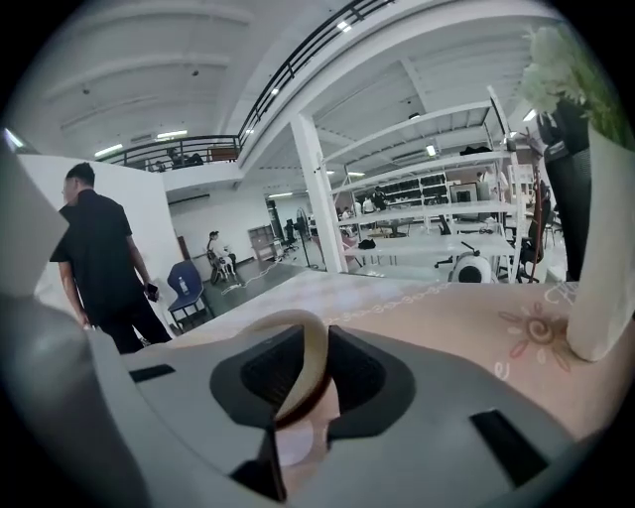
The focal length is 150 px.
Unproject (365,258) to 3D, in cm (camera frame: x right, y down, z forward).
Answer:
(92.9, 11.6, 271.3)

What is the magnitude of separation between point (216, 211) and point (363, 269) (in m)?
4.421

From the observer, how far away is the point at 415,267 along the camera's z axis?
7.186 ft

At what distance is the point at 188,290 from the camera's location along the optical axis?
1.488 metres

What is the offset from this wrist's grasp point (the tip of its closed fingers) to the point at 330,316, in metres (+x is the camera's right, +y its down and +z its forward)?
(0.031, 0.050, 0.123)

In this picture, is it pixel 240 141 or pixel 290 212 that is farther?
pixel 290 212

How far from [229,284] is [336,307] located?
3.356 m

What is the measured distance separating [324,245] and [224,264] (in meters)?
2.686

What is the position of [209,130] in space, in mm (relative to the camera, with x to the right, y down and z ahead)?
(-4528, -5213, 4530)

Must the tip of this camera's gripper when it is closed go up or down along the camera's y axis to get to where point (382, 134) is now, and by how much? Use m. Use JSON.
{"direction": "up", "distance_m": 1.216}

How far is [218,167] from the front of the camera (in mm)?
3055

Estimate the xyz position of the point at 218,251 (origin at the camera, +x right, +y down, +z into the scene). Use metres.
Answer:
(-2.311, -0.017, 3.212)

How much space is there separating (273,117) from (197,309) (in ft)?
9.582

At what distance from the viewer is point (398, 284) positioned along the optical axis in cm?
26.5

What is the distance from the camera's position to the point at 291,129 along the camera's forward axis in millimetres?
2035

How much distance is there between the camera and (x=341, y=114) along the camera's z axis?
7.030 feet

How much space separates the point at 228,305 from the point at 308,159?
2.396 meters

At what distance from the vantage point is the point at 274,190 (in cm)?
527.6

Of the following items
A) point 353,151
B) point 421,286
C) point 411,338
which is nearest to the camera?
point 411,338

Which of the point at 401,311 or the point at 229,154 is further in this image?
the point at 229,154

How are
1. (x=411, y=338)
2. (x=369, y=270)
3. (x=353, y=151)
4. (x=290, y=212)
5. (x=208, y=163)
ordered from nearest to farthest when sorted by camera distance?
(x=411, y=338) → (x=353, y=151) → (x=369, y=270) → (x=208, y=163) → (x=290, y=212)

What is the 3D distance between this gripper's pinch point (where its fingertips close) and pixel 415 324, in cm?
15.0

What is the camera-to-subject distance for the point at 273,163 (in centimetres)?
370.8

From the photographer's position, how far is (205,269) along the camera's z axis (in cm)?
377.1

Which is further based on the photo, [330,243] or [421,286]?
[330,243]

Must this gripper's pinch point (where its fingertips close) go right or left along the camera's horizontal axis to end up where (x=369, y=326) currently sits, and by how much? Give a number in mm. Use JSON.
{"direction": "right", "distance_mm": 79}

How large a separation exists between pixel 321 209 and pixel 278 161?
282.1 cm
